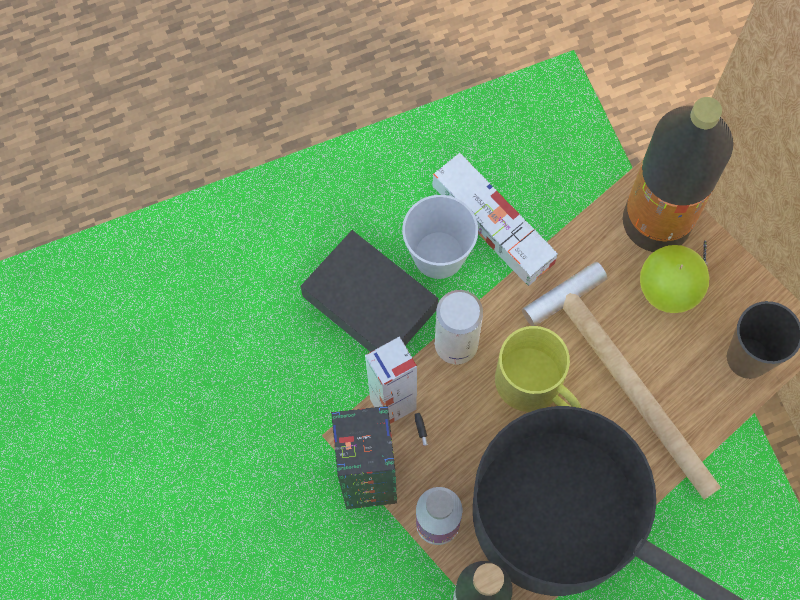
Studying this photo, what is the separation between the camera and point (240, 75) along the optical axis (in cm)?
262.6

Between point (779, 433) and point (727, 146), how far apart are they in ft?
3.367

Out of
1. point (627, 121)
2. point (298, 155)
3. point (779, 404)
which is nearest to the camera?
point (298, 155)

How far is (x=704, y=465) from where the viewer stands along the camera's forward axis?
1623mm

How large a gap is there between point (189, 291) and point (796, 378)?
3.625ft

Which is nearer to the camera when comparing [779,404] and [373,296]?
[373,296]

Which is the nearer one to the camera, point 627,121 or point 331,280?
point 331,280

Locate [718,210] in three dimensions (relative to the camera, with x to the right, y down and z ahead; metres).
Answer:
(0.546, -0.153, 2.368)

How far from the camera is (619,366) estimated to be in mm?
1655

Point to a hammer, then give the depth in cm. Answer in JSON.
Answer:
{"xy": [620, 369], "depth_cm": 165.4}

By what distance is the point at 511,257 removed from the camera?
5.547 ft

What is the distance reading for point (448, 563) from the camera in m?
1.608

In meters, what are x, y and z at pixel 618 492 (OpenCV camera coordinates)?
(0.257, 0.227, 1.629)

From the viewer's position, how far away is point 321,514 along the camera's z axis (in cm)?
162.9

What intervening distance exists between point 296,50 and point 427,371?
1137mm

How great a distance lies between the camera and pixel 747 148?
214.9cm

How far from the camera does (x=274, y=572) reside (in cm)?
160.8

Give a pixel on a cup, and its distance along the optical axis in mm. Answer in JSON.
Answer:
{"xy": [440, 234], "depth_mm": 1735}

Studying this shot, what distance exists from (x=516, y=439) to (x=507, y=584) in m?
0.231
